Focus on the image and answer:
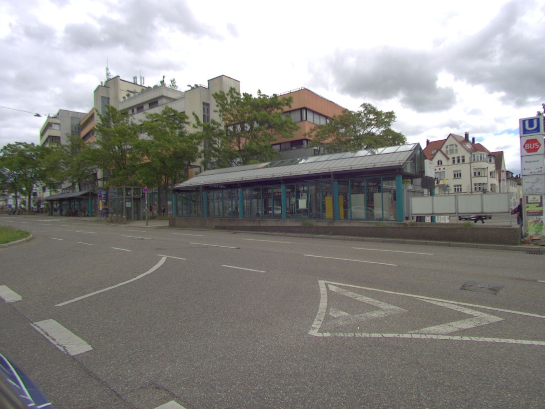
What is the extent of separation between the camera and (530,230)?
13.0 metres

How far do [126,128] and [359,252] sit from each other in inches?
1455

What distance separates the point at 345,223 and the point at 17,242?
1405cm

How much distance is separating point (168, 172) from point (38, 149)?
42.0 meters

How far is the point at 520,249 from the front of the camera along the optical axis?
460 inches

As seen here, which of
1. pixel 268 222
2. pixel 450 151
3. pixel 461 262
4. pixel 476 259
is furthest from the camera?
pixel 450 151

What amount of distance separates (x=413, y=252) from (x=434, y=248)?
2.05 meters

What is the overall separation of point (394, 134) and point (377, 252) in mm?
19177

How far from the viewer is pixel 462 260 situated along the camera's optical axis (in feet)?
30.3

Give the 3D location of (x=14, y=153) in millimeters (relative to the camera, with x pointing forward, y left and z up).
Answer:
(63492, 45134, 8693)

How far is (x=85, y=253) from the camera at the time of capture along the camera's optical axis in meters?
10.1

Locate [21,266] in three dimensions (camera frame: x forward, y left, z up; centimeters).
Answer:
(784, 543, -130)

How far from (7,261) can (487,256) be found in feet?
42.2

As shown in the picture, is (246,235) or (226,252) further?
(246,235)

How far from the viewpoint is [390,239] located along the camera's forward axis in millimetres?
15034

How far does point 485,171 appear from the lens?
234ft

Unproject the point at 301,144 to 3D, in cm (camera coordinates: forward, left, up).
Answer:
(4319, -369, 730)

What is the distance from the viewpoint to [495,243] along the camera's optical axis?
1254 cm

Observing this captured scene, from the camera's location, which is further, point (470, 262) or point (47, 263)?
point (470, 262)

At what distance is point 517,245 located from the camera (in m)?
11.9

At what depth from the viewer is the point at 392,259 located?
9.53 meters

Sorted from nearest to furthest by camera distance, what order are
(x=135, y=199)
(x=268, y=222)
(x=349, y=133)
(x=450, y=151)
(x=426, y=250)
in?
(x=426, y=250), (x=268, y=222), (x=349, y=133), (x=135, y=199), (x=450, y=151)

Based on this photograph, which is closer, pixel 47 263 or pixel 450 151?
pixel 47 263
